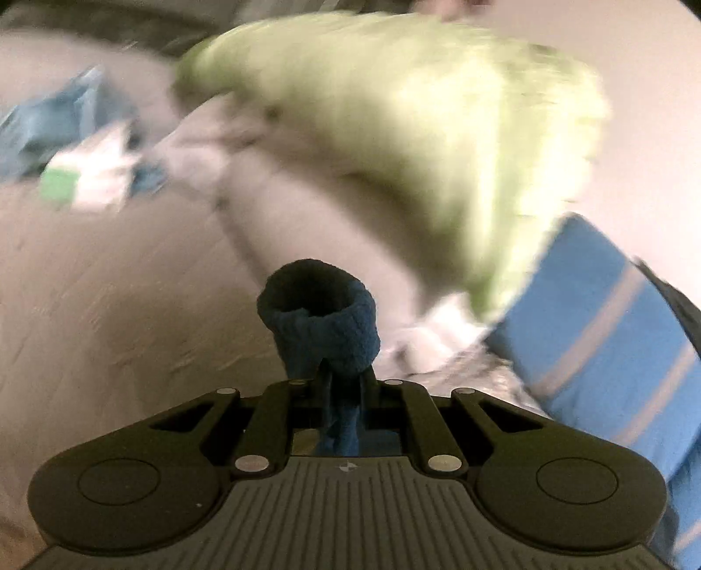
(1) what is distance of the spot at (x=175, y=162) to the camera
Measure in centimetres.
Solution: About 48cm
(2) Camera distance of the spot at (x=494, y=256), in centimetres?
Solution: About 26cm
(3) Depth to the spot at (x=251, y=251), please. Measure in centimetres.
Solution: About 43cm
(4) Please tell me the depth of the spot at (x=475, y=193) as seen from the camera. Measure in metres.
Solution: About 0.24m
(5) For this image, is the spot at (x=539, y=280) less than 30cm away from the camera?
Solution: No
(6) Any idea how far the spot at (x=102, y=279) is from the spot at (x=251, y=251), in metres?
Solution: About 0.21m
